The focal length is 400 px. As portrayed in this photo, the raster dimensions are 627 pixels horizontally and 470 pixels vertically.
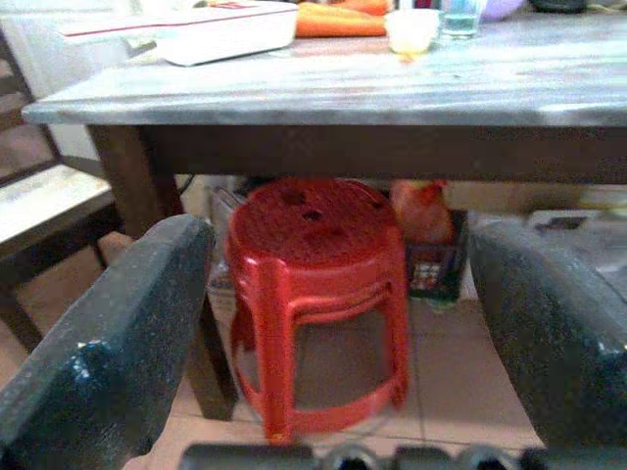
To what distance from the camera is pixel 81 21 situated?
1.044m

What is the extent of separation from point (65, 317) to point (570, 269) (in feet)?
0.283

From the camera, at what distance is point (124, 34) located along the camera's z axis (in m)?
0.500

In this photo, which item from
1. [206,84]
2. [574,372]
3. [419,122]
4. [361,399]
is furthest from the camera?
[361,399]

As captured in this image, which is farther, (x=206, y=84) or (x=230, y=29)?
(x=230, y=29)

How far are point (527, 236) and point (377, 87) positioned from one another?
35.2 cm

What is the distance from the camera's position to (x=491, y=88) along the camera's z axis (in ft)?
1.252

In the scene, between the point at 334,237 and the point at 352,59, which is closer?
the point at 352,59

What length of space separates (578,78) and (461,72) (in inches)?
4.37

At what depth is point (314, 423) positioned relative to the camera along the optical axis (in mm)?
745

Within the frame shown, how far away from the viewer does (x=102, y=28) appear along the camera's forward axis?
486 mm

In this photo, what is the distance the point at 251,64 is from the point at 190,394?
2.477ft

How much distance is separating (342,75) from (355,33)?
0.836 feet

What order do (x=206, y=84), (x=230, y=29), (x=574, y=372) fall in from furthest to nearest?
(x=230, y=29) > (x=206, y=84) > (x=574, y=372)

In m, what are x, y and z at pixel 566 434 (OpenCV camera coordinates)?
(0.042, 0.034, 0.067)

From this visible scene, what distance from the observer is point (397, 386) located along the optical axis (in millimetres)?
806

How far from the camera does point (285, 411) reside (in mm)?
723

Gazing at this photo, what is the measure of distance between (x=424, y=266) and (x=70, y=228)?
0.841 m

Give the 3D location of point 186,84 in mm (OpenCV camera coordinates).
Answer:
(-151, -169, 459)

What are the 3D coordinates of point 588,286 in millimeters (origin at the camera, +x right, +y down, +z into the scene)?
(47, 10, 68)

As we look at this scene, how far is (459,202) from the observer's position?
0.948 m

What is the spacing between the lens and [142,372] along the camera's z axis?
64 millimetres
